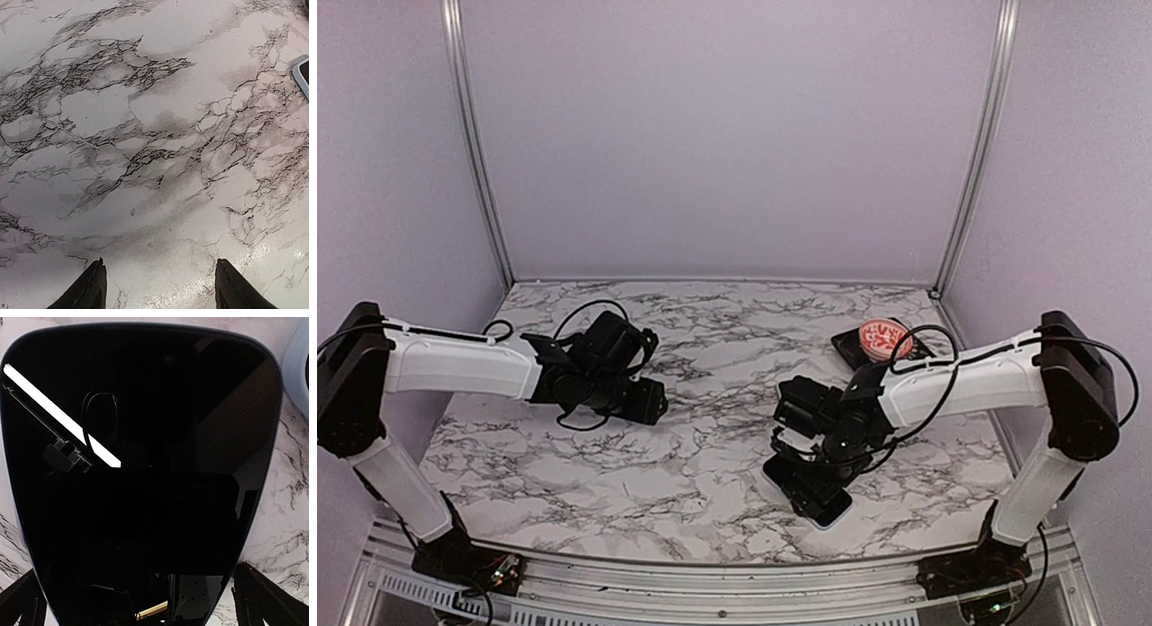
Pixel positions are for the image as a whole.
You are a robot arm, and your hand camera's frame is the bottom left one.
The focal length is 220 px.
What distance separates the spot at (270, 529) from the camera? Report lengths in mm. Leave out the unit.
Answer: 89
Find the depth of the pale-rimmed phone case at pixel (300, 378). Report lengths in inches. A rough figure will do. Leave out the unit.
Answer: 2
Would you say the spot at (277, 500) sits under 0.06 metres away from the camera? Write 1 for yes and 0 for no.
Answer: 0
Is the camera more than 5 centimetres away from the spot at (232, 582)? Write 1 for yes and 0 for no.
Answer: 1
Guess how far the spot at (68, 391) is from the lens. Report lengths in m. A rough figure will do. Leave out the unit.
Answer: 0.06
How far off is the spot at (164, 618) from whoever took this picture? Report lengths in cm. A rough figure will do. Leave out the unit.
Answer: 10
